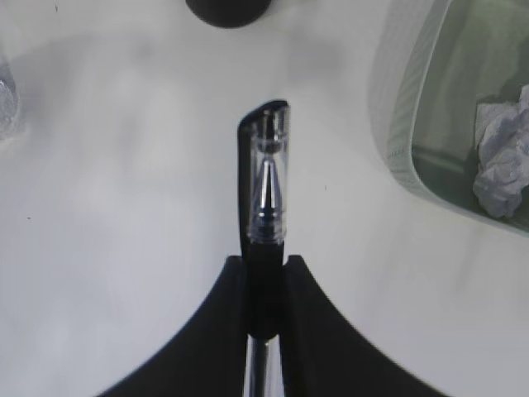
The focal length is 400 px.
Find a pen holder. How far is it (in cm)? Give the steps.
Position in the image: (225, 18)
Endpoints: (194, 14), (263, 14)
Apparent span = 263 − 194 = 69 px
True span ≈ 5.6 cm
Distance from the camera = focal length × true span ÷ apparent span = 400 × 5.6 ÷ 69 = 32.5 cm
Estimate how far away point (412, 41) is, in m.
0.338
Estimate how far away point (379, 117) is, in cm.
33.6
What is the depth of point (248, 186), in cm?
10.0
